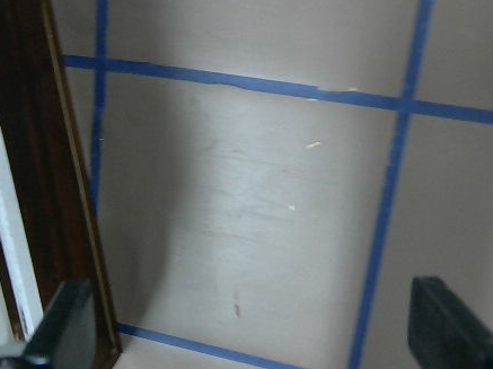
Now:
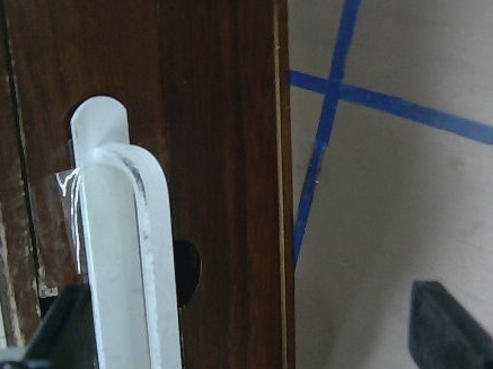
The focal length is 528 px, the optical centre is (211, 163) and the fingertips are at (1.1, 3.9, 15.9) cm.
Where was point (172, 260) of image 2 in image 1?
[11, 180]
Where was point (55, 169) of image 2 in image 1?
out of view
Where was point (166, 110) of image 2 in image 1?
out of view
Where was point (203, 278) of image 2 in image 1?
[26, 220]
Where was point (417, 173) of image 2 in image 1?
[171, 114]
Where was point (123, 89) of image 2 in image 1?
out of view
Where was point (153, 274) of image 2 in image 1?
[0, 189]
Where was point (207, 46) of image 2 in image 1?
out of view
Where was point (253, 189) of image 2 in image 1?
[52, 148]
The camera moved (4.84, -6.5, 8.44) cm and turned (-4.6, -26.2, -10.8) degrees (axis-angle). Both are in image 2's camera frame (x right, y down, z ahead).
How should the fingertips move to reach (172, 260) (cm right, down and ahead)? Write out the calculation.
In image 1: (11, 180)
Lens distortion: small
With the camera's turn undone = (11, 180) rotated by (4.6, 26.2, 10.8) degrees = (264, 124)
Parallax in y = 124 - 260 = -136 px
Pixels from centre = 124 - 163 = -39 px
Depth = (focal length · move down - pixels from centre · move ahead) / parallax = (528 · (-6.5) - (-39) · 8.44) / (-136) = (-3432 - (-329.16)) / (-136) = -3102.84 / (-136) = 22.8 cm
Right of the camera = (x - centre x) · depth / focal length = (172 - 211) · 22.8 / 528 = -1.7 cm
Down from the camera = (y - centre y) · depth / focal length = (260 - 163) · 22.8 / 528 = 4.2 cm
Offset = (right, down, depth) - fingertips = (-1.7, 4.2, 22.8) - (1.1, 3.9, 15.9) = (-2.8, 0.3, 6.9) cm
Between the fingers? no
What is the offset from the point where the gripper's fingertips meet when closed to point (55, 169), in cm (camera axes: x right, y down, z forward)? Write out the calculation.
In image 1: out of view, so can't triangulate
Depth by eye ≈ 22.0 cm
Right of the camera = (x - centre x) · depth / focal length = (55 - 211) · 22.0 / 528 = -6.5 cm
Down from the camera = (y - centre y) · depth / focal length = (169 - 163) · 22.0 / 528 = 0.2 cm
Offset = (right, down, depth) - fingertips = (-6.5, 0.2, 22.0) - (1.1, 3.9, 15.9) = (-7.6, -3.7, 6.1) cm
Between the fingers? no
